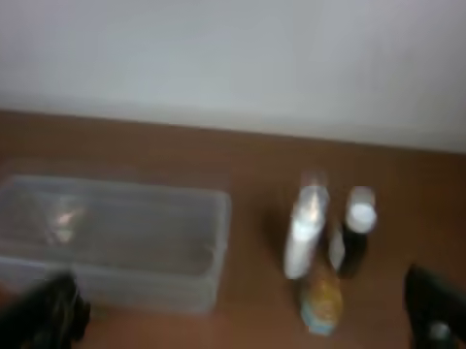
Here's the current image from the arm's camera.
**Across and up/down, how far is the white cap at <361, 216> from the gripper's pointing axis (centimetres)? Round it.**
15 cm right, then 13 cm down.

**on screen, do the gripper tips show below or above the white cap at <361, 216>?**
Below.

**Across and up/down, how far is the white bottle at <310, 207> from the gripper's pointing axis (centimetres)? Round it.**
9 cm right, then 11 cm down.

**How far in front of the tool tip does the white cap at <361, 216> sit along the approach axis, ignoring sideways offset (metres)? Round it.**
0.24 m.

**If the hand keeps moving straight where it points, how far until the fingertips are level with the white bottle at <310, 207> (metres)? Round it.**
0.23 m.

